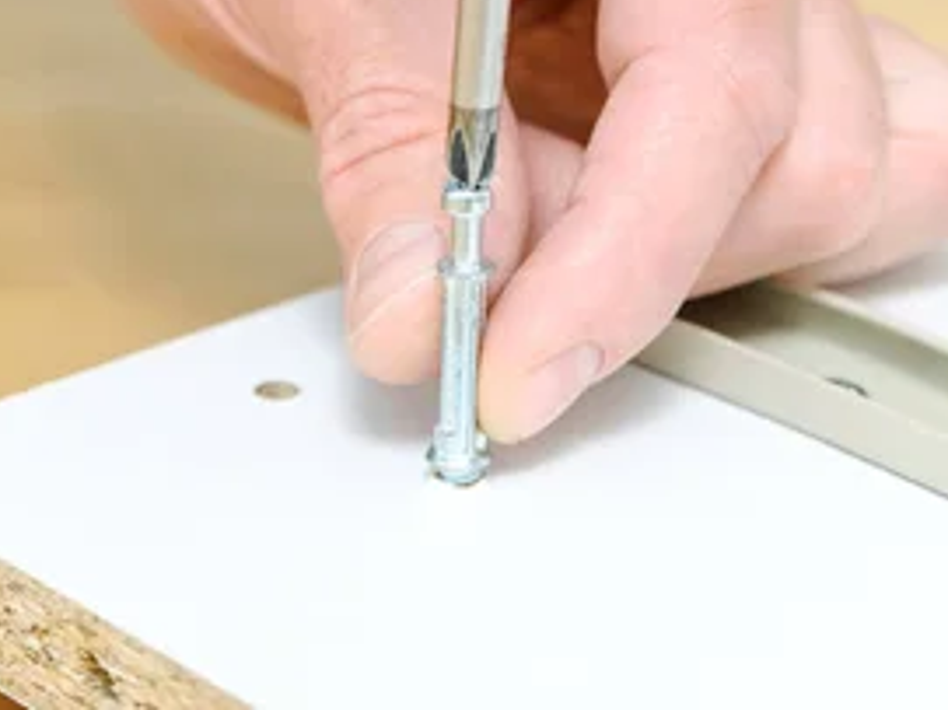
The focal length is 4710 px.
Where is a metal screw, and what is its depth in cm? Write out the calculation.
Location: (463, 341)
Endpoints: (456, 484), (470, 187)
Size in pixels = sqrt((470 - 456)**2 + (484 - 187)**2) = 297 px
Actual size ~ 3.4 cm
Distance = focal length * actual size / size in pixels = 4710 * 3.4 / 297 = 53.9 cm
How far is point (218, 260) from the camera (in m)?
0.65
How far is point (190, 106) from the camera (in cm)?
70.8
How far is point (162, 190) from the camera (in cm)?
67.4
